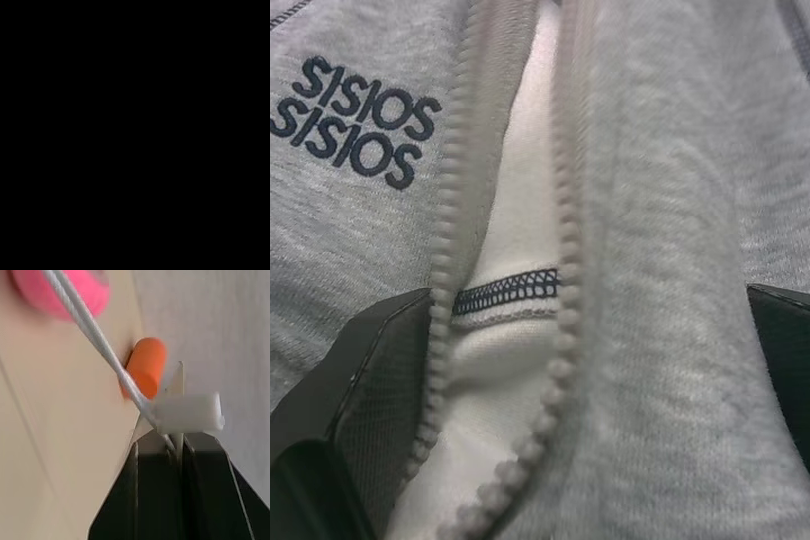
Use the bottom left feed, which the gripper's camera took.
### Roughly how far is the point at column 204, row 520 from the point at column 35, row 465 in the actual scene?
about 8.9 inches

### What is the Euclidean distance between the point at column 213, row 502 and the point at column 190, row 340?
about 23.6 inches

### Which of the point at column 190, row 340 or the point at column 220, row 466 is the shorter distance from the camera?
the point at column 220, row 466

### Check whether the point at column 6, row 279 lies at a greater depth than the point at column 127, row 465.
yes

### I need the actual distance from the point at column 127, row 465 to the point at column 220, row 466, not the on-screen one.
about 0.7 inches

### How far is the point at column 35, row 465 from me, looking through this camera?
about 10.7 inches

